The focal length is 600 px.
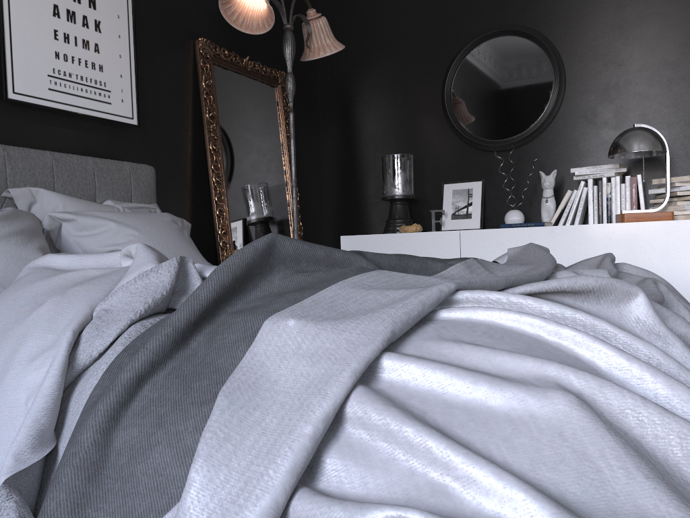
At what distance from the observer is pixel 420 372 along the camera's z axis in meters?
0.79

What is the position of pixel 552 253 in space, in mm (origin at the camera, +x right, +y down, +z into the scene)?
(1298, -111, 3743)

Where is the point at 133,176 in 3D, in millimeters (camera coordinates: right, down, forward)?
(-1149, -512, 3239)

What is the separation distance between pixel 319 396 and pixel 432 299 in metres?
0.31

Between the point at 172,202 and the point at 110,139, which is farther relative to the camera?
the point at 172,202

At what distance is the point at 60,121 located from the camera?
3.05 metres

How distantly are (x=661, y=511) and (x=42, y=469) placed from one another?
881mm

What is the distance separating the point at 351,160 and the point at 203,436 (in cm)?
455

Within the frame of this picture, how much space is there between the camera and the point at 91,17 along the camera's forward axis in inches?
124

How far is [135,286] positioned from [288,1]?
13.8 feet

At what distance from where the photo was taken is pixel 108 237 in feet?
8.20

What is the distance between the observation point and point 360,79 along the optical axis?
5057 mm

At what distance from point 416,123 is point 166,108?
205 cm

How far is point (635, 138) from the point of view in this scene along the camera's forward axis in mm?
3465

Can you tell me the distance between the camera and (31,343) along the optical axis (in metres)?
1.16

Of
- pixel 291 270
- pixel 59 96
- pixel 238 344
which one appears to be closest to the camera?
pixel 238 344

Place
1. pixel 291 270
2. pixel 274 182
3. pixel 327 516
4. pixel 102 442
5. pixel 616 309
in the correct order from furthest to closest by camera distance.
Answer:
pixel 274 182
pixel 616 309
pixel 291 270
pixel 102 442
pixel 327 516

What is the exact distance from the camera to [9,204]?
262 centimetres

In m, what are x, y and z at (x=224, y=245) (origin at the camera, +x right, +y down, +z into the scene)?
(-0.79, -0.17, 3.91)

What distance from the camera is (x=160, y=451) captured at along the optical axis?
2.68ft

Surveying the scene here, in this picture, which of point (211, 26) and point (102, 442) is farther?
point (211, 26)

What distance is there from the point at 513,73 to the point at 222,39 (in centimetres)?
211

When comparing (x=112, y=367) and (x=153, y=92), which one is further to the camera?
(x=153, y=92)
